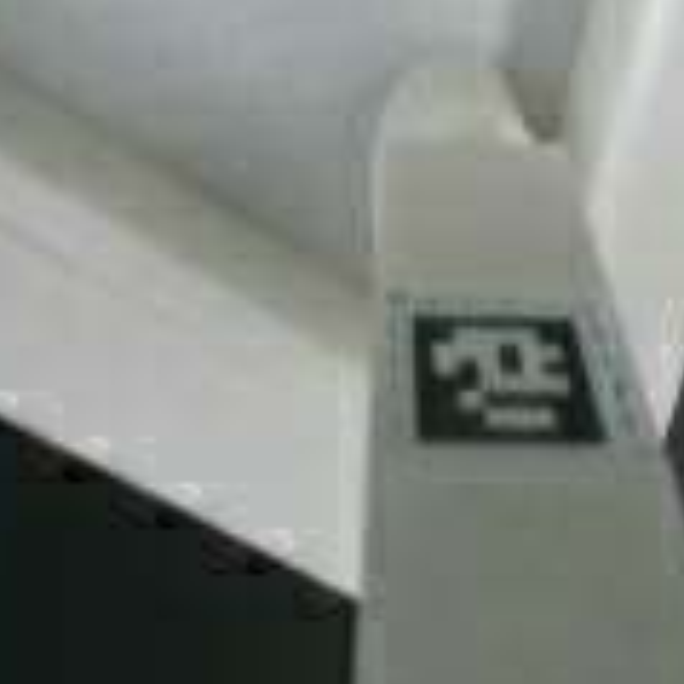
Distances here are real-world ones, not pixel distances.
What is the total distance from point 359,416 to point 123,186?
52 mm

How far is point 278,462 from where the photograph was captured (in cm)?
17.7

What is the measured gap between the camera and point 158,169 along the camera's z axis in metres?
0.189

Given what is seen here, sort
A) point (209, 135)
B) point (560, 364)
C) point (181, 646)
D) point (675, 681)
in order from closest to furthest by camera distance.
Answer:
point (675, 681) < point (560, 364) < point (209, 135) < point (181, 646)

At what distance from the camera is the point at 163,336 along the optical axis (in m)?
0.172

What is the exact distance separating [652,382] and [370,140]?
0.063 m

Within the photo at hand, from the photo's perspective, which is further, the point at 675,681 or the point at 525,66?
the point at 525,66

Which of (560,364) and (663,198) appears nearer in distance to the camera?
(560,364)

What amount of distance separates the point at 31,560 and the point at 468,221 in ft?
0.409

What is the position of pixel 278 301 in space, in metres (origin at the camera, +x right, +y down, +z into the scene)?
(-0.012, -0.004, 0.178)

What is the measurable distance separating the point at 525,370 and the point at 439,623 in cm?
3.2

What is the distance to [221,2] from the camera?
18.3cm

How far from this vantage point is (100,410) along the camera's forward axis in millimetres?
173

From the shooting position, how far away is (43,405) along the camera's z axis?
17.2 cm

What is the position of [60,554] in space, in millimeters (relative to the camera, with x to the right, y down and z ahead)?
(-64, 27, 210)

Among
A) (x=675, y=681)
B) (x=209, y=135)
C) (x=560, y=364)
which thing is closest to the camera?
(x=675, y=681)

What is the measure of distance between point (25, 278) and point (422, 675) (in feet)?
0.380

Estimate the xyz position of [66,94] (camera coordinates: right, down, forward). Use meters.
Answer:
(-0.055, -0.028, 0.186)

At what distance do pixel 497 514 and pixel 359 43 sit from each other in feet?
0.353

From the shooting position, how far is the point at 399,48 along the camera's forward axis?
18.6 cm

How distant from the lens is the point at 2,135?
0.171m

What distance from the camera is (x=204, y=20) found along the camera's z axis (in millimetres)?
183

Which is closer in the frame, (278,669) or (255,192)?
(255,192)
